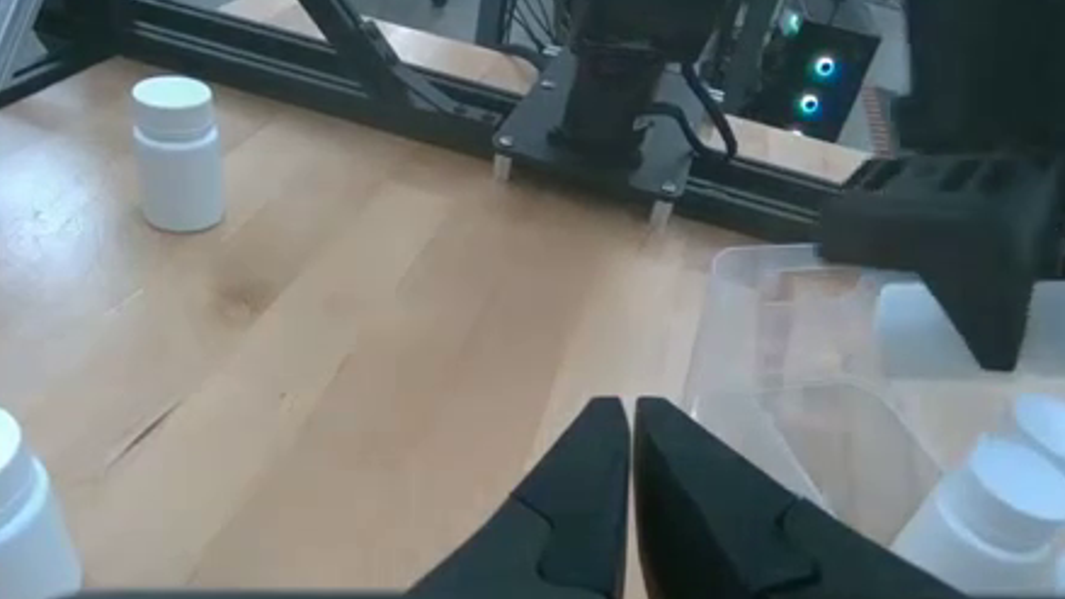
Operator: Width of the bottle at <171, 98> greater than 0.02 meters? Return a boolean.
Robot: True
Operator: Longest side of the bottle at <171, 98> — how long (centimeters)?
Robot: 7.7 centimeters
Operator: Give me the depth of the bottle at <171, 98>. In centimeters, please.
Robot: 37.8 centimeters
